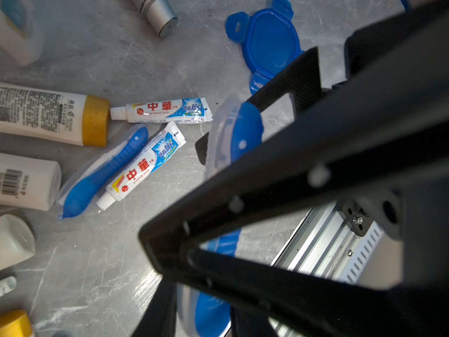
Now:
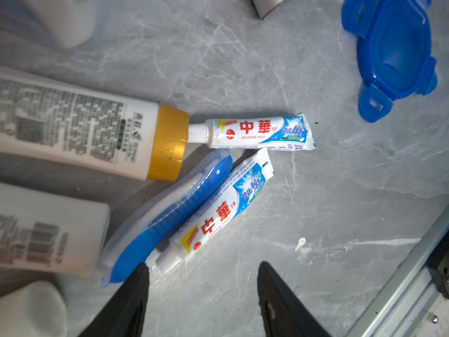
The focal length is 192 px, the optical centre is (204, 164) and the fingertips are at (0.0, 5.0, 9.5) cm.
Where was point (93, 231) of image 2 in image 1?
[46, 175]
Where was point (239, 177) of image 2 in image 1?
[155, 143]
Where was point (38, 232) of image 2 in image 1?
[8, 174]
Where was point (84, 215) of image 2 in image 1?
[40, 166]
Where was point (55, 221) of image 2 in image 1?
[20, 169]
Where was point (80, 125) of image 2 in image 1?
[32, 108]
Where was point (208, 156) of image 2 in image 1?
[130, 129]
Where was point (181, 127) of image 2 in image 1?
[102, 107]
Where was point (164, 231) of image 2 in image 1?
[101, 180]
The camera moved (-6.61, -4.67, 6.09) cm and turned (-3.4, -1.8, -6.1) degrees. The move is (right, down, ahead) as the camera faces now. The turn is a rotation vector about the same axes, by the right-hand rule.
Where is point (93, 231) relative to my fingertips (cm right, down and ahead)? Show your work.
Same point in image 1: (46, 175)
Lens distortion: small
With the camera's turn undone = (46, 175) rotated by (3.4, 1.8, 6.1) degrees = (56, 147)
Shift in y = 147 - 231 = -84 px
Pixels from centre = 147 - 164 = -17 px
Depth = (focal length * move down - pixels from centre * move ahead) / shift = (192 * (-4.67) - (-17) * 6.09) / (-84) = (-896.64 - (-103.53)) / (-84) = -793.11 / (-84) = 9.4 cm
Right of the camera ≈ -5.4 cm
Down from the camera ≈ 3.1 cm
From the fingertips = (right, down, depth) - fingertips = (-5.4, 3.1, 9.4) - (0.0, 5.0, 9.5) = (-5.4, -1.9, -0.1) cm
Would the fingertips close on that exact spot? no
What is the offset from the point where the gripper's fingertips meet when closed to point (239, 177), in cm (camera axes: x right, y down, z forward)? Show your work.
Same point in image 1: (155, 143)
Lens distortion: small
With the camera's turn undone = (155, 143) rotated by (3.4, 1.8, 6.1) degrees = (164, 127)
Shift in x = 164 - 239 = -75 px
Pixels from centre = 164 - 204 = -40 px
Depth = (focal length * move right - pixels from centre * move ahead) / shift = (192 * (-6.61) - (-40) * 6.09) / (-75) = (-1269.12 - (-243.6)) / (-75) = -1025.52 / (-75) = 13.7 cm
Right of the camera = (x - centre x) * depth / focal length = (239 - 204) * 13.7 / 192 = 2.5 cm
Down from the camera = (y - centre y) * depth / focal length = (177 - 164) * 13.7 / 192 = 0.9 cm
From the fingertips = (right, down, depth) - fingertips = (2.5, 0.9, 13.7) - (0.0, 5.0, 9.5) = (2.5, -4.1, 4.2) cm
Would the fingertips close on that exact spot? no
